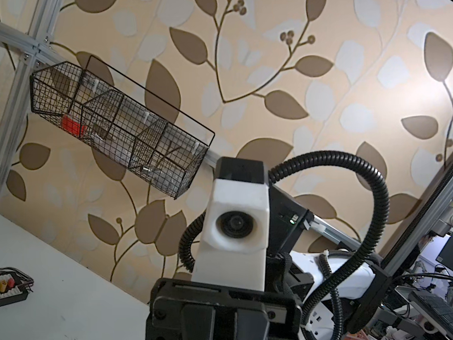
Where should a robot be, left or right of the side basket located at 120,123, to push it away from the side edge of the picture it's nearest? left
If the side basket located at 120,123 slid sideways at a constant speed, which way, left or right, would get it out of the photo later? right
